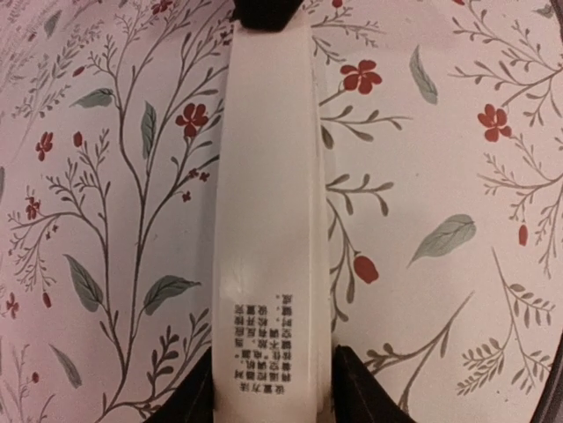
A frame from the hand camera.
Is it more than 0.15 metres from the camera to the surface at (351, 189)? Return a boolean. false
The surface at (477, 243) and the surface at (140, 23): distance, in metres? That's roughly 0.201 metres.
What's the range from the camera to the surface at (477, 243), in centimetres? Estimated at 9.7 centimetres.
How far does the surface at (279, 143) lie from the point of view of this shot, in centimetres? Maybe 8.4 centimetres.
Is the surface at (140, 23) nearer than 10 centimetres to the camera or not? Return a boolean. false
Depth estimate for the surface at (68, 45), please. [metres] Around 0.146 metres.
